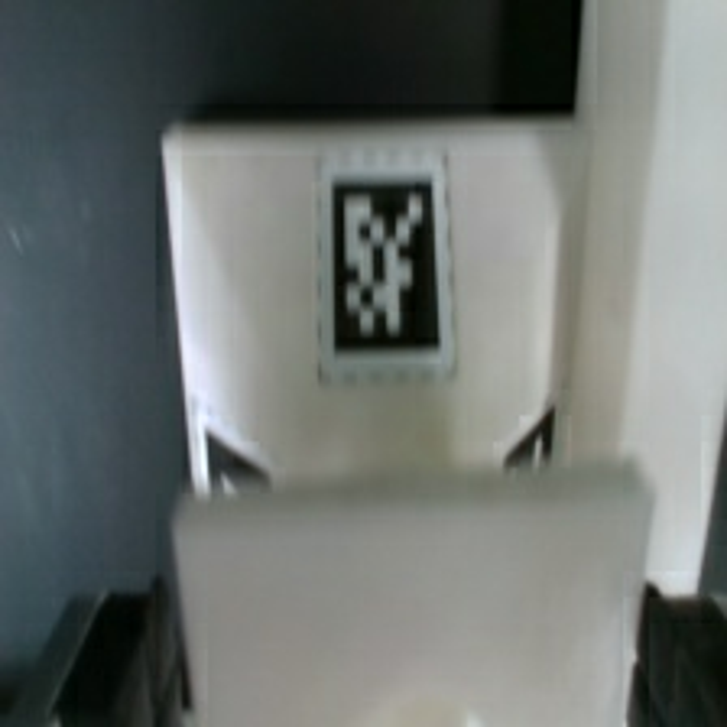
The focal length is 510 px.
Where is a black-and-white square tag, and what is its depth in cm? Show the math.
Location: (384, 245)
Edges: (323, 268), (450, 265)
Size in the image = √((450 - 323)² + (268 - 265)²) = 127 px
Physical size ≈ 2.5 cm
Depth = focal length × physical size / size in the image = 510 × 2.5 / 127 = 10.0 cm
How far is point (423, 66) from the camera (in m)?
0.11
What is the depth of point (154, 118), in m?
0.11
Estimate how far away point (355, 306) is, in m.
0.10
